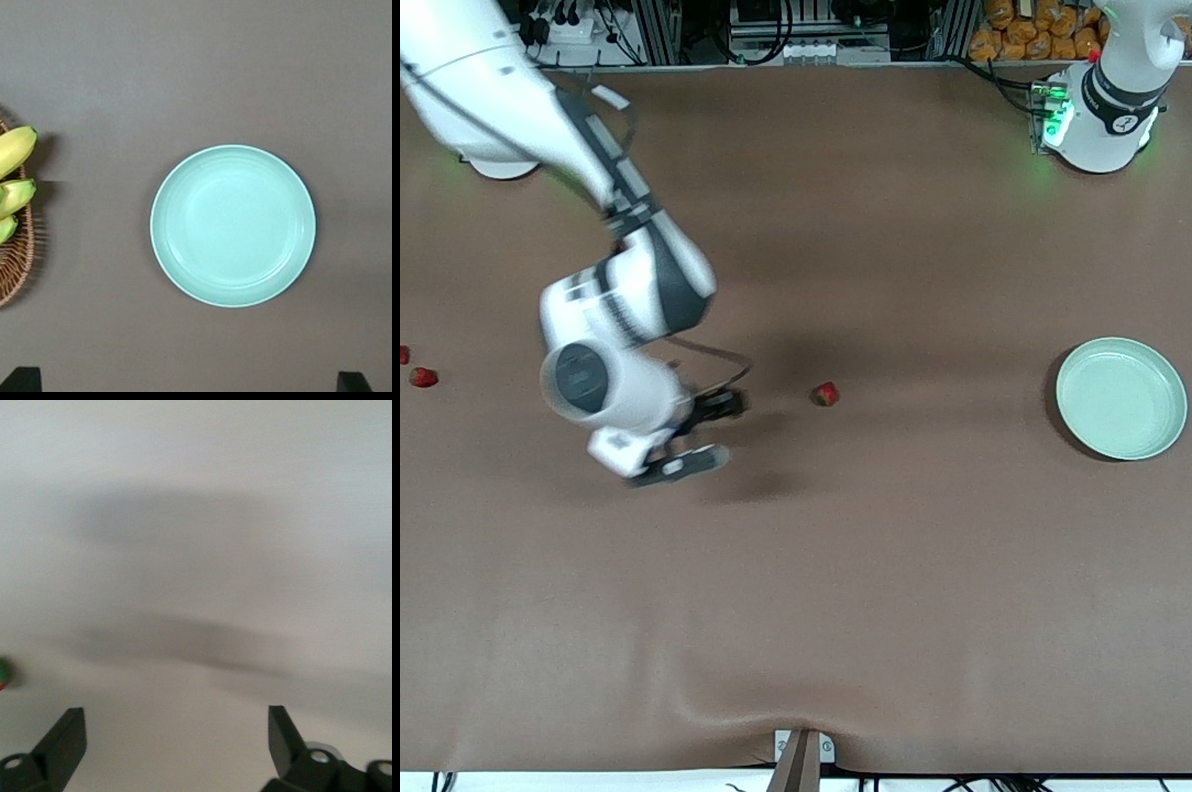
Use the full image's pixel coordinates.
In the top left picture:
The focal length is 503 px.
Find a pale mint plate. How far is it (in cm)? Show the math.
Pixel: (233, 227)
Edges: (149, 226), (316, 226)
Apparent size = 316 − 149 = 167 px
Real size ≈ 20.2 cm
Depth = focal length × real size ÷ apparent size = 503 × 20.2 ÷ 167 = 60.8 cm
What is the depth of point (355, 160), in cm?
61.4
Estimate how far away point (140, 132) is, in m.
0.617
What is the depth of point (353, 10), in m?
0.590
